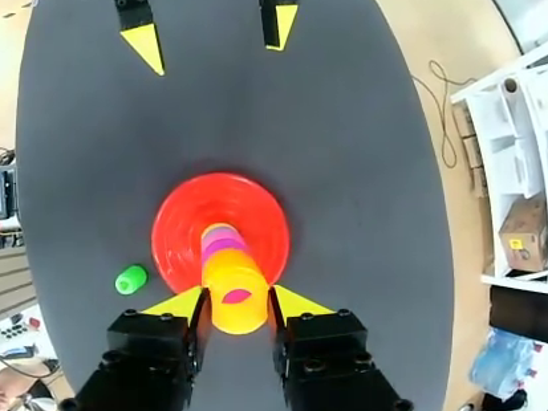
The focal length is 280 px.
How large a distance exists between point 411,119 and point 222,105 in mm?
316

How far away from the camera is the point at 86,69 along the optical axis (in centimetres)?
31.3

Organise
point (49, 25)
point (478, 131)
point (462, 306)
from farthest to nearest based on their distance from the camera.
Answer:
point (462, 306) > point (478, 131) > point (49, 25)

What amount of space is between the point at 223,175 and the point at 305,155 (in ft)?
0.389

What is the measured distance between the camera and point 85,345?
12.02 inches

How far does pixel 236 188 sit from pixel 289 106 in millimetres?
143

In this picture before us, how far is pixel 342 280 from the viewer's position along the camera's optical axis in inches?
15.27

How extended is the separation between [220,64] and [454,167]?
1.453 meters

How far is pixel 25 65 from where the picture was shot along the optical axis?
0.932 feet

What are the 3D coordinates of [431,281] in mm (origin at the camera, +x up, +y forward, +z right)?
(-137, 427, 280)

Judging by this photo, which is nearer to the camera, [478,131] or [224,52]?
[224,52]

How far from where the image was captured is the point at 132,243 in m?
0.327

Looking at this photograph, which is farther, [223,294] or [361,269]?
[361,269]

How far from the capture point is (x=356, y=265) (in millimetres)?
393

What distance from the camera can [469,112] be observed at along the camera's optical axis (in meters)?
1.314

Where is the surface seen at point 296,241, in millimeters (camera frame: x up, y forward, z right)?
(-49, 374, 30)

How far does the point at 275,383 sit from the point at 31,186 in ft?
1.533

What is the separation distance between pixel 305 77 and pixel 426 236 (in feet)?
1.063

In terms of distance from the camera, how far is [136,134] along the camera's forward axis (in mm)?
331

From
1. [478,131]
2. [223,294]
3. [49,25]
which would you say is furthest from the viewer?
[478,131]

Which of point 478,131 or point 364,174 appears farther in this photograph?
point 478,131

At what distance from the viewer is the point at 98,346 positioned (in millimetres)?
311

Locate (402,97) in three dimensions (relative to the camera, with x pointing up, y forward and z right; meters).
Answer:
(0.181, 0.422, 0.226)
